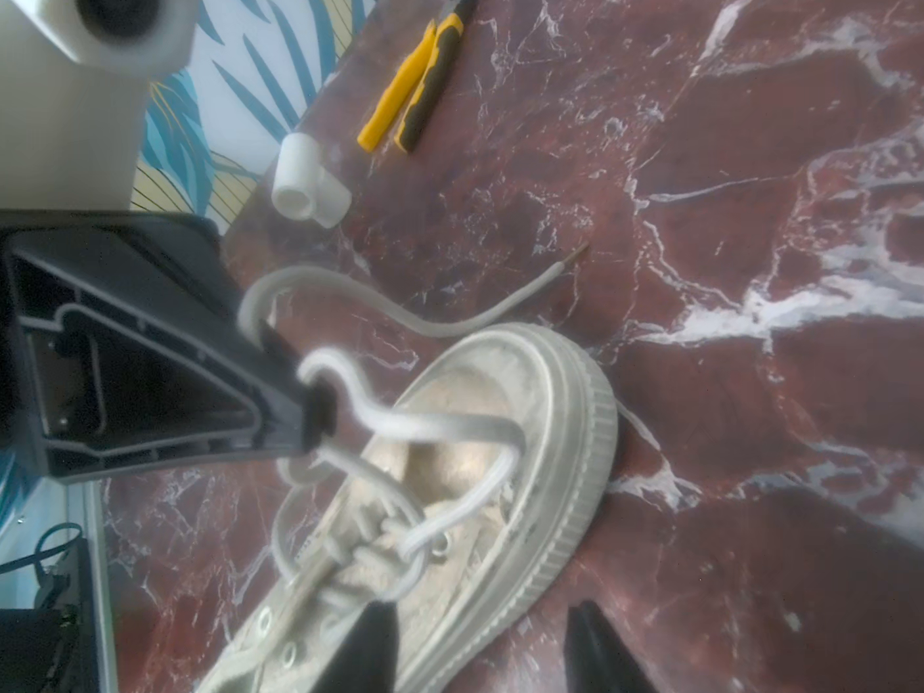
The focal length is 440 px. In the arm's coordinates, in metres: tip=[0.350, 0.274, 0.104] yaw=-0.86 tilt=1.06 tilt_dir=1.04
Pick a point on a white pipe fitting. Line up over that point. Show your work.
White pipe fitting: at (307, 196)
Where the gripper would land: (606, 628)
Gap right in the picture ≈ -0.190 m
Gap up in the picture ≈ 0.282 m
Picture right, in the arm's axes = (cos(yaw), sin(yaw)) = (cos(-0.86), sin(-0.86)) = (0.652, -0.758)
Picture up, in the arm's axes = (-sin(yaw), cos(yaw)) = (0.758, 0.652)
Move = gap right * picture right + gap up * picture up = -0.190 * (0.652, -0.758) + 0.282 * (0.758, 0.652) = (0.090, 0.328) m
Goal = tip + move = (0.350, 0.274) + (0.090, 0.328) = (0.440, 0.602) m
Distance to move = sqrt(0.090^2 + 0.328^2) = 0.340 m
Lined up before moving (within 0.02 m)? 0.340 >= 0.02, so no
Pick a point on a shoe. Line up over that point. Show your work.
Shoe: at (460, 514)
Where the gripper would land: (606, 628)
Gap right in the picture ≈ -0.031 m
Gap up in the picture ≈ 0.032 m
Picture right, in the arm's axes = (cos(yaw), sin(yaw)) = (cos(-0.86), sin(-0.86)) = (0.652, -0.758)
Picture up, in the arm's axes = (-sin(yaw), cos(yaw)) = (0.758, 0.652)
Move = gap right * picture right + gap up * picture up = -0.031 * (0.652, -0.758) + 0.032 * (0.758, 0.652) = (0.004, 0.044) m
Goal = tip + move = (0.350, 0.274) + (0.004, 0.044) = (0.354, 0.318) m
Distance to move = sqrt(0.004^2 + 0.044^2) = 0.044 m
Lined up before moving (within 0.02 m)? 0.044 >= 0.02, so no
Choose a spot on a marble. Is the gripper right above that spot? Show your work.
Marble: at (823, 163)
Where the gripper would land: (606, 628)
Gap right in the picture ≈ 0.115 m
Gap up in the picture ≈ 0.157 m
Picture right, in the arm's axes = (cos(yaw), sin(yaw)) = (cos(-0.86), sin(-0.86)) = (0.652, -0.758)
Picture up, in the arm's axes = (-sin(yaw), cos(yaw)) = (0.758, 0.652)
Move = gap right * picture right + gap up * picture up = 0.115 * (0.652, -0.758) + 0.157 * (0.758, 0.652) = (0.194, 0.015) m
Goal = tip + move = (0.350, 0.274) + (0.194, 0.015) = (0.544, 0.289) m
Distance to move = sqrt(0.194^2 + 0.015^2) = 0.195 m
Lined up (within 0.02 m)? 0.195 >= 0.02, so no
